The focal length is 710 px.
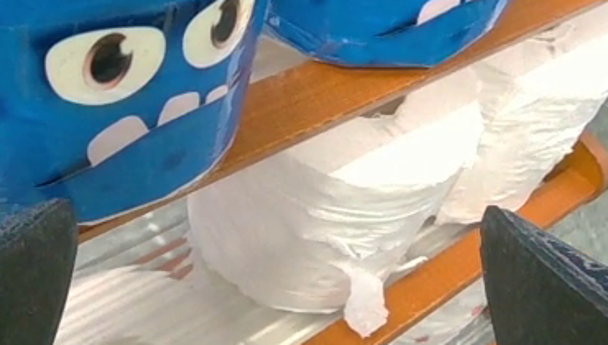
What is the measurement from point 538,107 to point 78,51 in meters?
0.23

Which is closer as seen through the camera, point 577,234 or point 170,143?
point 170,143

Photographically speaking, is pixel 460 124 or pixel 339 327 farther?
pixel 339 327

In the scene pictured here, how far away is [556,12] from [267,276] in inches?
6.19

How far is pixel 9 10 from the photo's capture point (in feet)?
0.35

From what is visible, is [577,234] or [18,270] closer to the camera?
[18,270]

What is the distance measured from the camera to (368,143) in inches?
9.98

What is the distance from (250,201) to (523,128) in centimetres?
12.8

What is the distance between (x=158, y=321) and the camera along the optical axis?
0.33 m

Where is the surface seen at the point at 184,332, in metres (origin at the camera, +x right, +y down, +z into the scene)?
(-0.054, 0.072, 0.325)

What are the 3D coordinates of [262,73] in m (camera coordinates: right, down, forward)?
(-0.012, -0.029, 0.206)

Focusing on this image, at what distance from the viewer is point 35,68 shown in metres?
0.12

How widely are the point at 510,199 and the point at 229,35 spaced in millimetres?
255

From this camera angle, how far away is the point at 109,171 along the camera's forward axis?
14.8 centimetres

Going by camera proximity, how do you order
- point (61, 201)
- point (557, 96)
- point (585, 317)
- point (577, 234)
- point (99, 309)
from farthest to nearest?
1. point (577, 234)
2. point (99, 309)
3. point (557, 96)
4. point (61, 201)
5. point (585, 317)

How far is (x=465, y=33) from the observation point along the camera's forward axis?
0.715 feet

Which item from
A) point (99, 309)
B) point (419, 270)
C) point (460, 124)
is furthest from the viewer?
point (419, 270)

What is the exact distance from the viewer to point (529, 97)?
0.30 m

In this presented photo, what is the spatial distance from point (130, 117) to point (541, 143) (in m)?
0.23

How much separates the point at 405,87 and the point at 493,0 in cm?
3.8

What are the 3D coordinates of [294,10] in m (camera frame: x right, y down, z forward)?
(-0.003, -0.046, 0.200)

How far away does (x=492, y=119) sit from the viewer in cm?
30.9

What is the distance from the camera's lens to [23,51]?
4.49 inches
